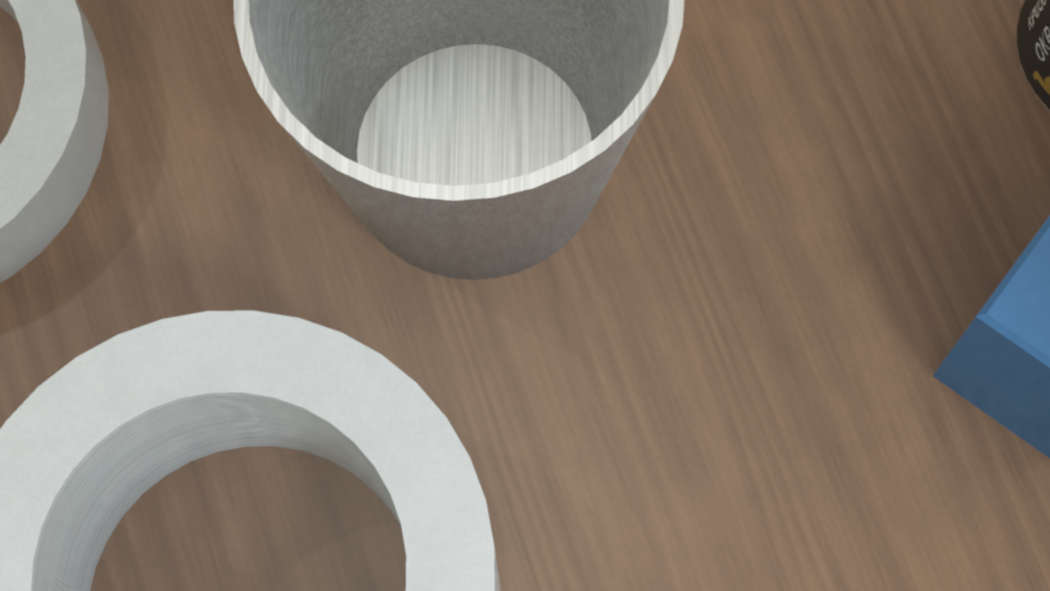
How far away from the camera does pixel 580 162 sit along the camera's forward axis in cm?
36.0

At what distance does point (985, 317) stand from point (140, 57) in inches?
8.51

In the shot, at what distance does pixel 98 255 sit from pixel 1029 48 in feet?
0.753

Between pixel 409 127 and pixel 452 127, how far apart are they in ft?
0.034

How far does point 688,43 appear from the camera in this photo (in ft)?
1.524

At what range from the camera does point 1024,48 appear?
1.481ft

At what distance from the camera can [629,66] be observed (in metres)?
0.409

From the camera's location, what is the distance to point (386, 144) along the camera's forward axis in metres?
0.453

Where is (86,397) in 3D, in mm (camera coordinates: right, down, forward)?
(-91, 21, 388)

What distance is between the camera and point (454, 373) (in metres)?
0.439

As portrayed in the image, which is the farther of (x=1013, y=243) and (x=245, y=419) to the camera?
(x=1013, y=243)

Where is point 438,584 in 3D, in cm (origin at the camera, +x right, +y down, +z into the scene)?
(-1.7, 5.8, 37.5)

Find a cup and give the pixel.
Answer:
(462,113)

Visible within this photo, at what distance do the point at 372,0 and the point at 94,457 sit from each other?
12.3 cm

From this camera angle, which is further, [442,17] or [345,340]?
[442,17]

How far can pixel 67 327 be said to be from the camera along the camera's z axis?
443 mm

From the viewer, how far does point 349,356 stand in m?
0.390

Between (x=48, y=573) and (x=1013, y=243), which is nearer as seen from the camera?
(x=48, y=573)
